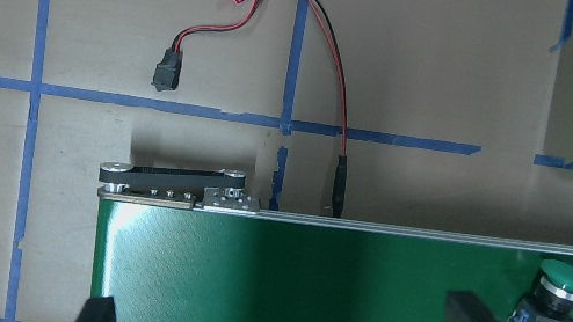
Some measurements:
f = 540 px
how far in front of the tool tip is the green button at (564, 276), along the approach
Approximately 25.8 centimetres

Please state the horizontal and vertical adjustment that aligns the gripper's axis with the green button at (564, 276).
Right by 24.8 centimetres and down by 10.2 centimetres

